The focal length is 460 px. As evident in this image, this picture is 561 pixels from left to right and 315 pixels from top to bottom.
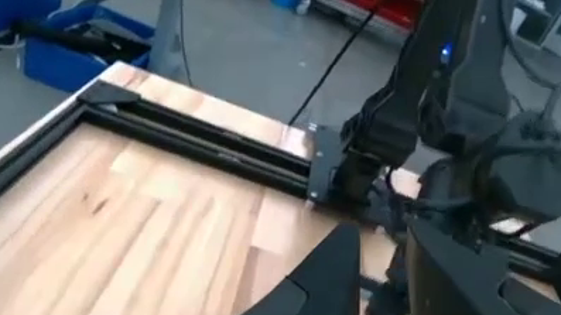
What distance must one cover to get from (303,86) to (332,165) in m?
2.420

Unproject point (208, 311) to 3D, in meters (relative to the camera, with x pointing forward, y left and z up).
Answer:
(0.448, 0.067, -0.148)

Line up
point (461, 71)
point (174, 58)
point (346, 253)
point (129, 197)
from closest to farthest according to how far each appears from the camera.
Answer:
point (346, 253) < point (461, 71) < point (129, 197) < point (174, 58)

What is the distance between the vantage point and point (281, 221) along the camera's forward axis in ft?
1.931

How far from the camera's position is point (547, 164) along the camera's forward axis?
284mm

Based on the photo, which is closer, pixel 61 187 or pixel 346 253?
pixel 346 253

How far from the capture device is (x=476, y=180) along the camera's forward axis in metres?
0.301

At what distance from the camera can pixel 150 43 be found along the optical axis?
233.8 centimetres

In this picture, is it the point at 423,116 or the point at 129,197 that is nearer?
the point at 423,116

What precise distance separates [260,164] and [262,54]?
2.702 metres

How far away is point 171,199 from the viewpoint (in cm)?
55.6

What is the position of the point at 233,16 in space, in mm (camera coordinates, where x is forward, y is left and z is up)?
(3678, 352, 1106)

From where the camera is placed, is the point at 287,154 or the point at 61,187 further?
the point at 287,154

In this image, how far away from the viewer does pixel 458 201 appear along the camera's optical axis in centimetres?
32.0

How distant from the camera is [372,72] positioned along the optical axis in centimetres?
374.2

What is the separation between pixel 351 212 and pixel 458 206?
313 mm

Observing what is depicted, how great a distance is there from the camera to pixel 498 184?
0.282 metres

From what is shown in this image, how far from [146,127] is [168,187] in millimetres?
102

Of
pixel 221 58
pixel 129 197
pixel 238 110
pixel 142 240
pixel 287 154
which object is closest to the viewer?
pixel 142 240

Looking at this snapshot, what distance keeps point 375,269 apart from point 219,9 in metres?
3.418

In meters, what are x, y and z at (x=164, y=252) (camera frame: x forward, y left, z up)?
(0.491, 0.118, -0.098)

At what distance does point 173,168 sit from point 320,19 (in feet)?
13.504

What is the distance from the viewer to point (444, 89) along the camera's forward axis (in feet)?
1.254
